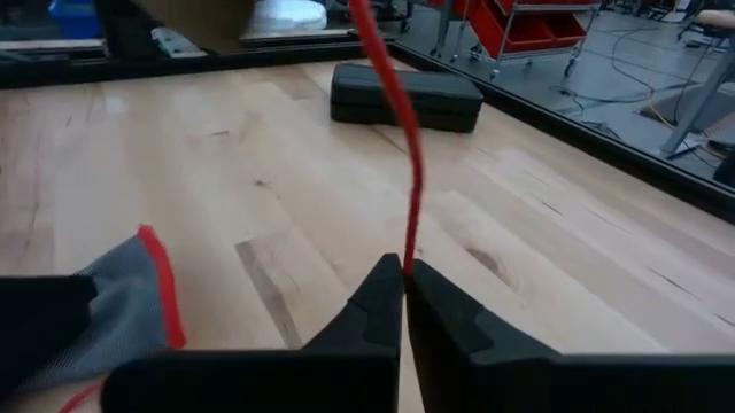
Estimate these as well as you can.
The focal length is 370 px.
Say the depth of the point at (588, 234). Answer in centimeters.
27.3 centimeters
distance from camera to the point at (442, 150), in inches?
14.1 inches
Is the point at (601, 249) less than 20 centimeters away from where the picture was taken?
no
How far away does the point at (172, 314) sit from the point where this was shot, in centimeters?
16.3 centimeters
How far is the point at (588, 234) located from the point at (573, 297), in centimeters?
7.3 centimeters
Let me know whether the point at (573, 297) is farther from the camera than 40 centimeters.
no
